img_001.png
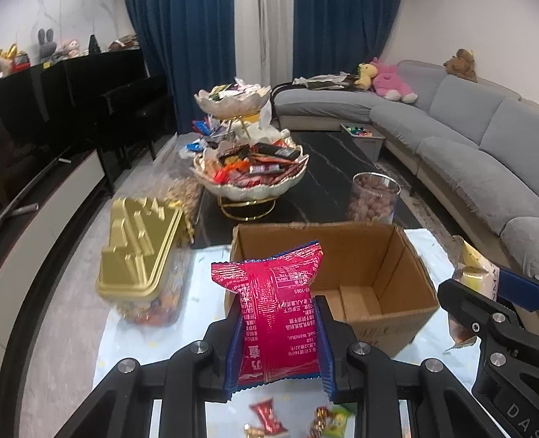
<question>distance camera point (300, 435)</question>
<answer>around 0.224m</answer>
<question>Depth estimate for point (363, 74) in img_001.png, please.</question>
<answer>around 2.079m</answer>
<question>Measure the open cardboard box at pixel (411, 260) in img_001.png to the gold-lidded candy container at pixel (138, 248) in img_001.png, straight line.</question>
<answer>around 0.383m</answer>
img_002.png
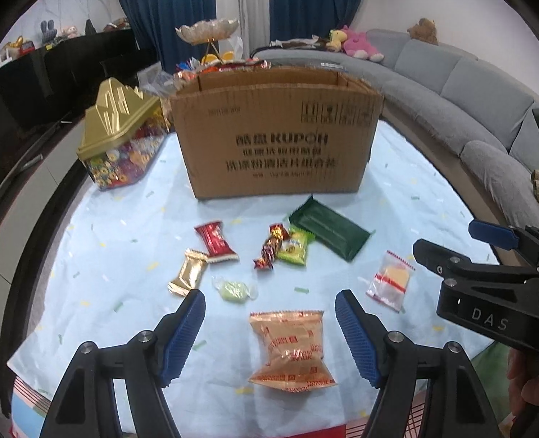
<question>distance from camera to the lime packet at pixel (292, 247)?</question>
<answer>around 0.230m</answer>
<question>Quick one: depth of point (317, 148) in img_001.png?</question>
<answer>around 0.921m</answer>
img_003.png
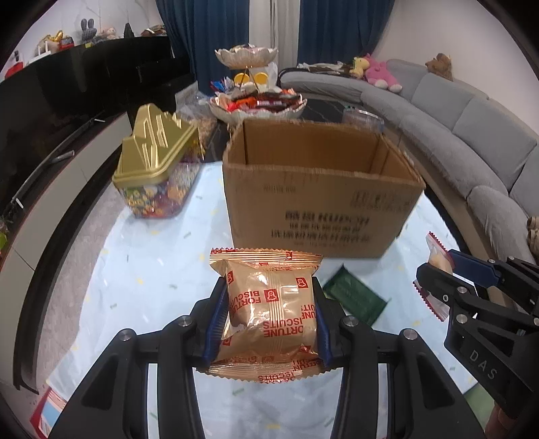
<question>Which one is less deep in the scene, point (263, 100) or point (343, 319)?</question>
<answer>point (343, 319)</answer>
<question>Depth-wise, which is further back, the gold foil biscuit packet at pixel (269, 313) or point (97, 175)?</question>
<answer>point (97, 175)</answer>
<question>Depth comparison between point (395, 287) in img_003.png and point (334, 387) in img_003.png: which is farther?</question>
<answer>point (395, 287) in img_003.png</answer>
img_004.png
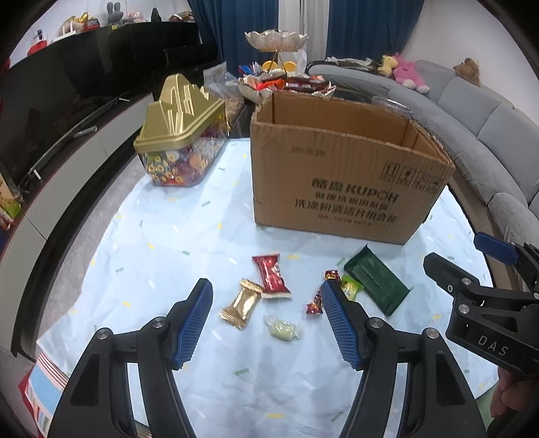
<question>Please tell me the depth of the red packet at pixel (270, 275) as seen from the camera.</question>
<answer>around 0.227m</answer>
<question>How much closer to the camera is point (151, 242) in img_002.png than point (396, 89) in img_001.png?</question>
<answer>1.575m</answer>
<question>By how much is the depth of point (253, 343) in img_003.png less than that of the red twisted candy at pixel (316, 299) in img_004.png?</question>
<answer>0.139m</answer>
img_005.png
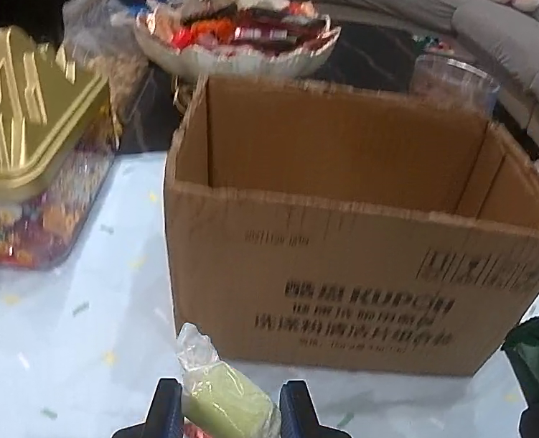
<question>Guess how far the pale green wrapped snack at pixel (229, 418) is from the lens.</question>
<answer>around 0.102m</answer>
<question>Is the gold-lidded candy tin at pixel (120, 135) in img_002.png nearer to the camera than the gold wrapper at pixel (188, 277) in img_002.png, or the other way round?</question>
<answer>the gold wrapper</answer>
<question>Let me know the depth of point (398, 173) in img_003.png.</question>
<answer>around 0.245m</answer>
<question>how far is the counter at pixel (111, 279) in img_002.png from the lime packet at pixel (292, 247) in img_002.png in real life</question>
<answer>around 0.226m</answer>
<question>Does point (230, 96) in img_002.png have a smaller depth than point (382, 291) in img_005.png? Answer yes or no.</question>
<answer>yes</answer>
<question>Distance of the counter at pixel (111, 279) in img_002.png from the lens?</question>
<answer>around 0.216m</answer>
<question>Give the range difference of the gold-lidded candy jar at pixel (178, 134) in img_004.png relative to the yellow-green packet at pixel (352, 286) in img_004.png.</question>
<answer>around 0.057m</answer>
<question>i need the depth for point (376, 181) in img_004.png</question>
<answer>around 0.193m</answer>
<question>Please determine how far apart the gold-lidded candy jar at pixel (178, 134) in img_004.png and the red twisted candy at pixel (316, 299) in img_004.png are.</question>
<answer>around 0.300m</answer>
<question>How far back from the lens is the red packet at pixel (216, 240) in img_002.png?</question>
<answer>around 0.233m</answer>
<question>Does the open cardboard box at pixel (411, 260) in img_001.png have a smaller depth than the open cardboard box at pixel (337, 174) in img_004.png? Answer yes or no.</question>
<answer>no</answer>
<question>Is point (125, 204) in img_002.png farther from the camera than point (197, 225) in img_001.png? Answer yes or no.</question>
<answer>no</answer>
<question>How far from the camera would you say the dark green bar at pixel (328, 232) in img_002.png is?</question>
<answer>around 0.248m</answer>
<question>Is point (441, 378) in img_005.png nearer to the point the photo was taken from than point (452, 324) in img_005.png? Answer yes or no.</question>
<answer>no</answer>
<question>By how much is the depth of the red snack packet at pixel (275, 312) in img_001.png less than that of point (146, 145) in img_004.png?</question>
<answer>0.188m</answer>
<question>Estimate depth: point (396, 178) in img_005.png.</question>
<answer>around 0.361m</answer>
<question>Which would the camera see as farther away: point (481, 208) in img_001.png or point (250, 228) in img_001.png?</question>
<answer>point (481, 208) in img_001.png</answer>
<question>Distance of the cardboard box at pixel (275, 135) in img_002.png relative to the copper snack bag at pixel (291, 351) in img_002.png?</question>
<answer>around 0.207m</answer>
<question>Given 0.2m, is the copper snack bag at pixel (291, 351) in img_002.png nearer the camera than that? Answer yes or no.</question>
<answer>yes</answer>
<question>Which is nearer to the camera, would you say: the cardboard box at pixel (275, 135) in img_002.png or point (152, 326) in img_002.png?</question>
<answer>point (152, 326) in img_002.png</answer>
